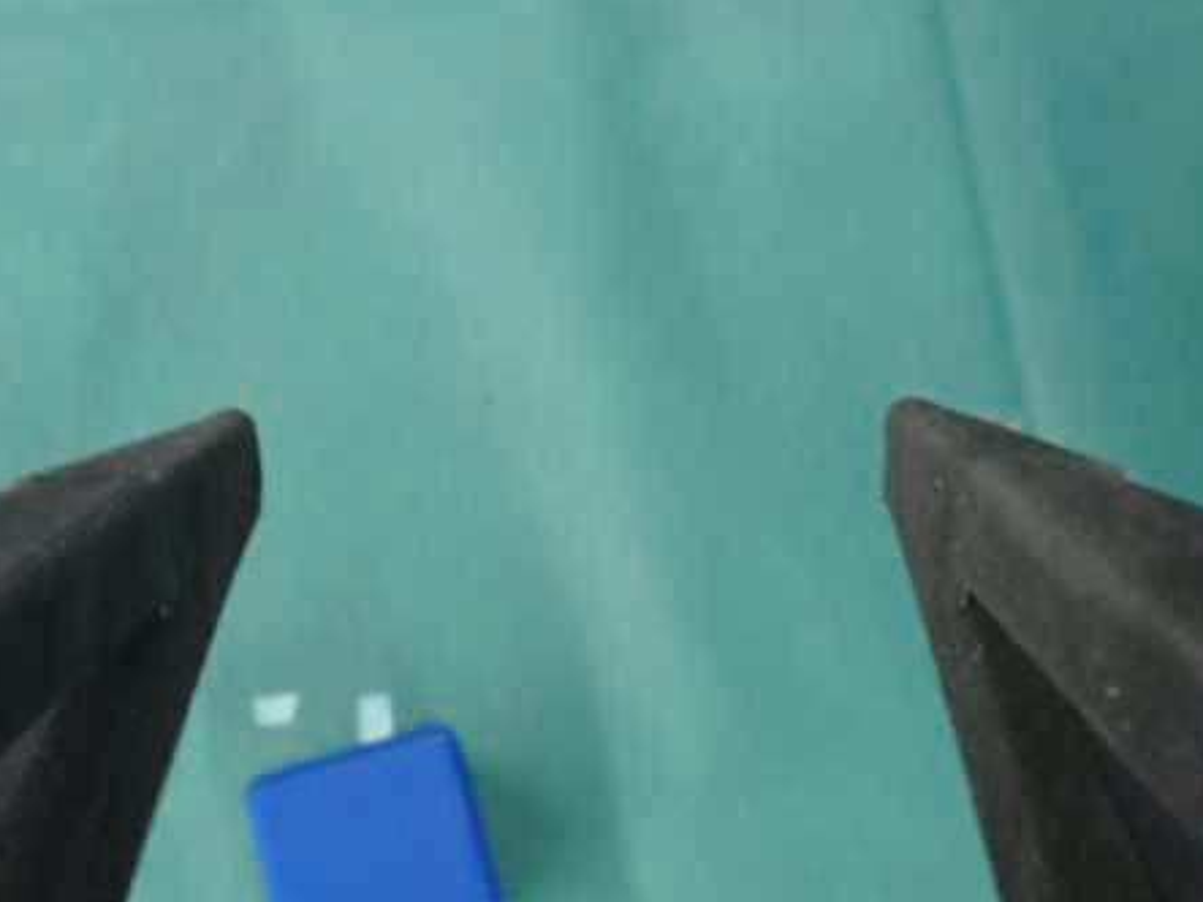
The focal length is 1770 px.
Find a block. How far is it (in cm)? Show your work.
Position in the image: (373, 849)
Endpoints: (269, 883), (478, 824)
Size in the image = √((478 - 269)² + (883 - 824)²) = 217 px
Actual size ≈ 3.8 cm
Distance = focal length · actual size / size in the image = 1770 · 3.8 / 217 = 31.0 cm
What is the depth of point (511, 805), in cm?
36.5
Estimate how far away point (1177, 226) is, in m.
0.407
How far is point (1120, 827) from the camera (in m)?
0.121
